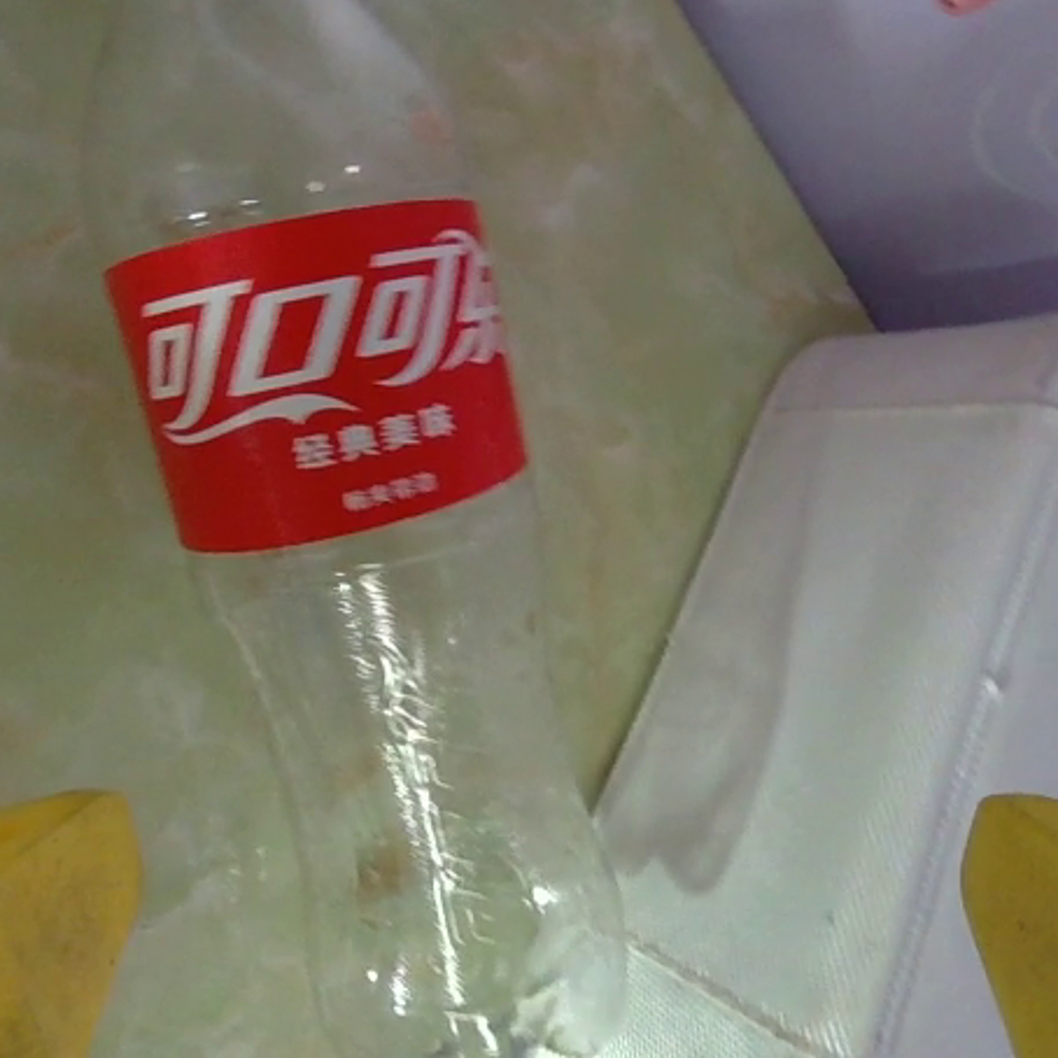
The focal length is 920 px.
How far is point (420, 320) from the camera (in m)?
0.14
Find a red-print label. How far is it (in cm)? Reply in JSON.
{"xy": [318, 357], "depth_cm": 12.9}
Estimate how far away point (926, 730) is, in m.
0.20
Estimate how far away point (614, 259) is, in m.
0.24
